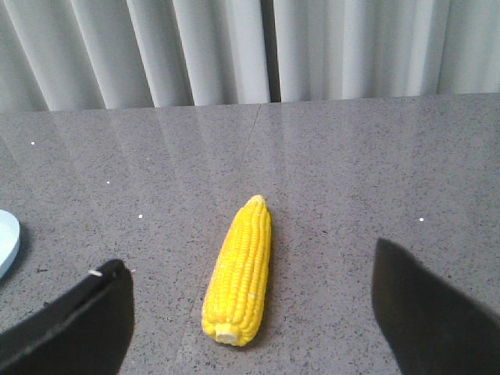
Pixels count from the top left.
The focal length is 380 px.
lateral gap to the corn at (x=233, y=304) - 16 mm left
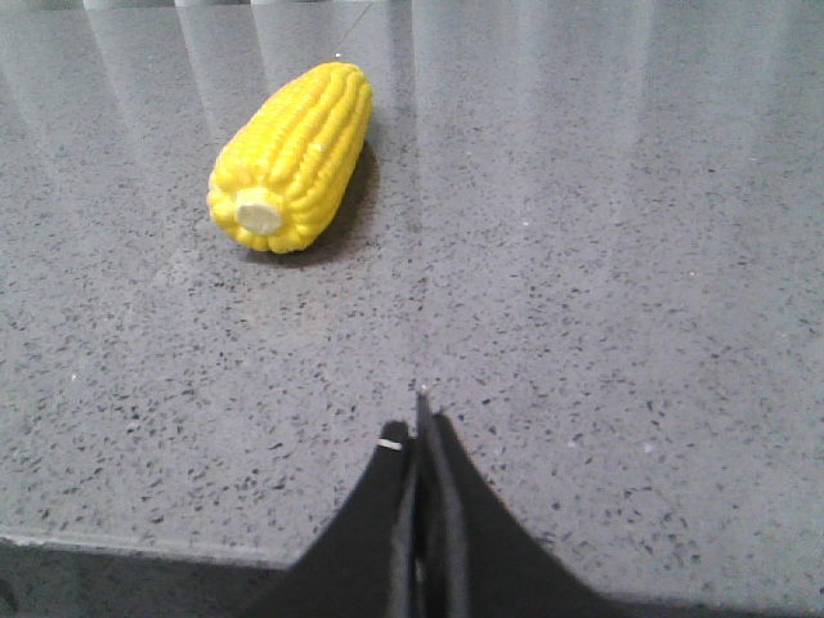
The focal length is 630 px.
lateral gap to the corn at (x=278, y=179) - 52 mm left
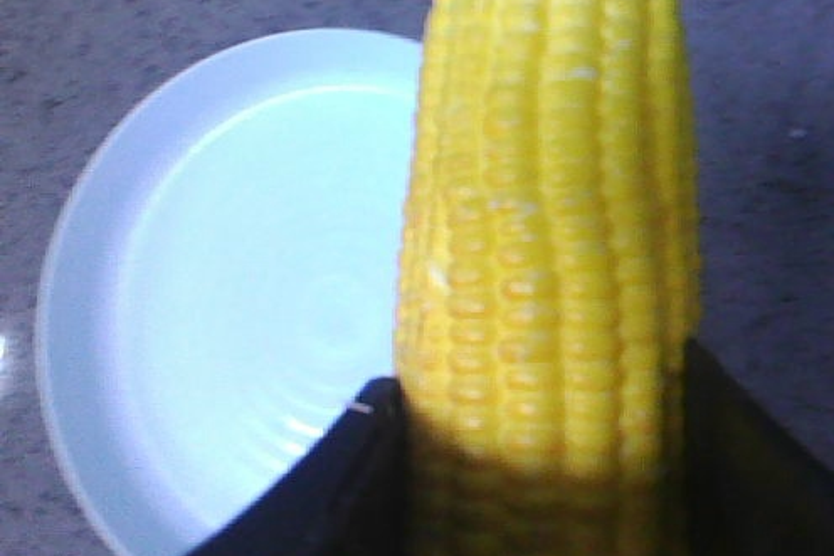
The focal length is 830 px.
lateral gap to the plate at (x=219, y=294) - 108 mm left
